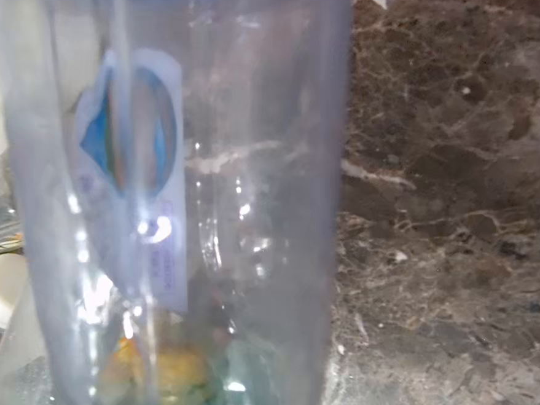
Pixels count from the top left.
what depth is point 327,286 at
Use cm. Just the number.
18.6
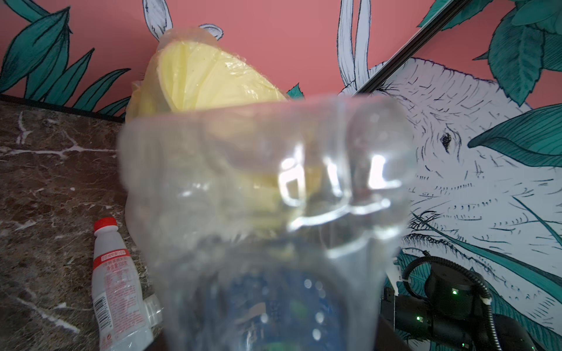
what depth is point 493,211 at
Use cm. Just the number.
54.1
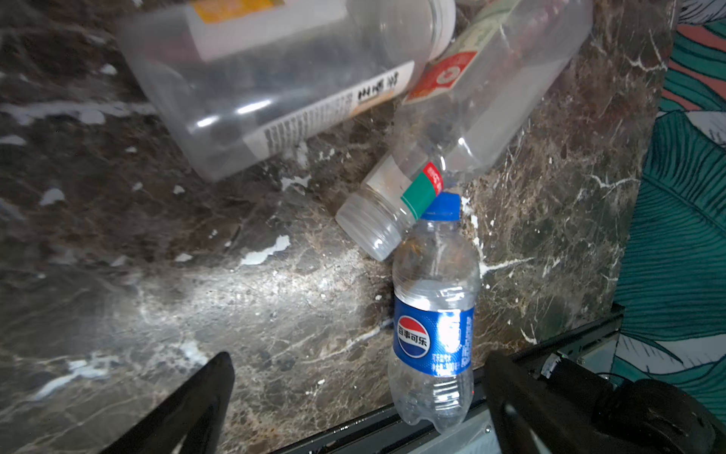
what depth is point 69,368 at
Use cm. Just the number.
12.0
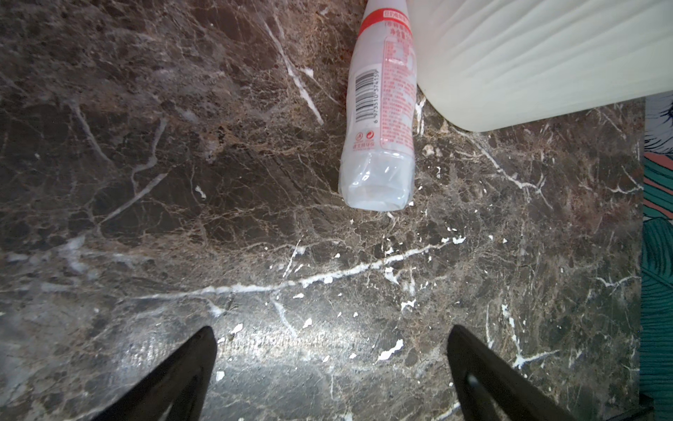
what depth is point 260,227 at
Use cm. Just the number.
18.1
